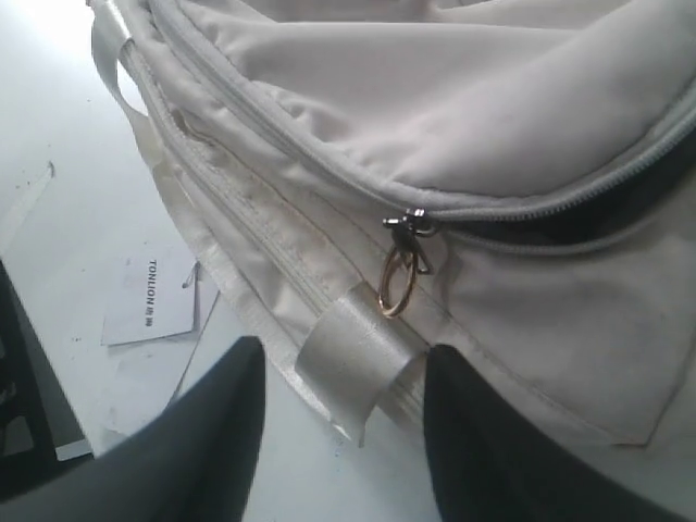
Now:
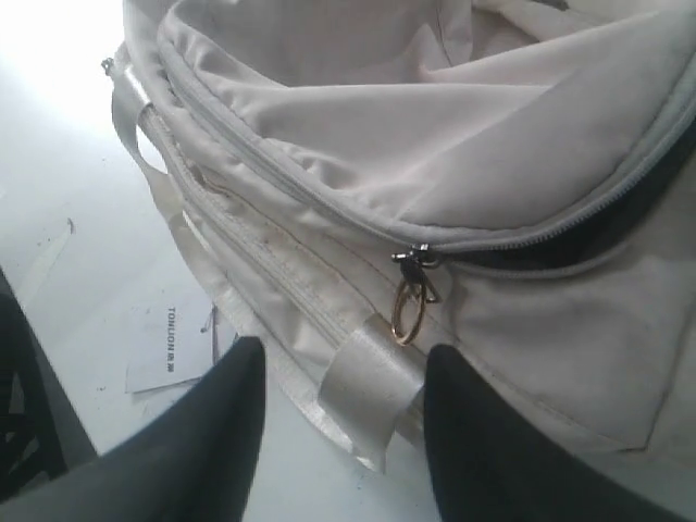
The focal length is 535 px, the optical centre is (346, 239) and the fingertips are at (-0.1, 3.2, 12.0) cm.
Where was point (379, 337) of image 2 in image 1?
[365, 307]
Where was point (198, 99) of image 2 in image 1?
[180, 33]
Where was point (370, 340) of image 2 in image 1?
[354, 310]
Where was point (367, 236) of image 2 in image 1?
[357, 197]
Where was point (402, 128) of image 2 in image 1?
[405, 77]
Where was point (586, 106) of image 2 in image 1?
[617, 58]
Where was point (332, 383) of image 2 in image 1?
[311, 352]
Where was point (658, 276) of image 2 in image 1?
[680, 260]
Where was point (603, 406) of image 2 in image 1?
[603, 398]
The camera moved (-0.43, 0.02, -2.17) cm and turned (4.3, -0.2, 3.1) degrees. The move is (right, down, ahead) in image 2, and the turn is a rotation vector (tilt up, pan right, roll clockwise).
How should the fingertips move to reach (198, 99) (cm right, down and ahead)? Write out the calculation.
In image 1: (180, 33)
Lens distortion: small
With the camera's turn undone = (180, 33) rotated by (-4.3, 0.2, -3.1) degrees = (177, 87)
Shift in x = 177 − 198 = -21 px
Pixels from centre = 177 − 346 = -169 px
Depth = (focal length × move right − pixels from centre × move ahead) / shift = (535 × (-0.43) − (-169) × (-2.17)) / (-21) = (-230.05 − 366.73) / (-21) = -596.78 / (-21) = 28.4 cm
Right of the camera = (x − centre x) × depth / focal length = (198 − 346) × 28.4 / 535 = -7.9 cm
Down from the camera = (y − centre y) × depth / focal length = (99 − 239) × 28.4 / 535 = -7.4 cm
Offset = (right, down, depth) − fingertips = (-7.9, -7.4, 28.4) − (-0.1, 3.2, 12.0) = (-7.8, -10.6, 16.4) cm
Would the fingertips close on that exact spot? no
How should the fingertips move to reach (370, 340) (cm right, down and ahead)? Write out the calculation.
In image 1: (354, 310)
Lens distortion: small
With the camera's turn undone = (354, 310) rotated by (-4.3, 0.2, -3.1) degrees = (361, 351)
Shift in y = 351 − 340 = 11 px
Pixels from centre = 351 − 239 = 112 px
Depth = (focal length × move down − pixels from centre × move ahead) / shift = (535 × 0.02 − 112 × (-2.17)) / 11 = (10.7 − (-243.04)) / 11 = 253.74 / 11 = 23.1 cm
Right of the camera = (x − centre x) × depth / focal length = (370 − 346) × 23.1 / 535 = 1.0 cm
Down from the camera = (y − centre y) × depth / focal length = (340 − 239) × 23.1 / 535 = 4.4 cm
Offset = (right, down, depth) − fingertips = (1.0, 4.4, 23.1) − (-0.1, 3.2, 12.0) = (1.1, 1.2, 11.1) cm
Would the fingertips close on that exact spot? no
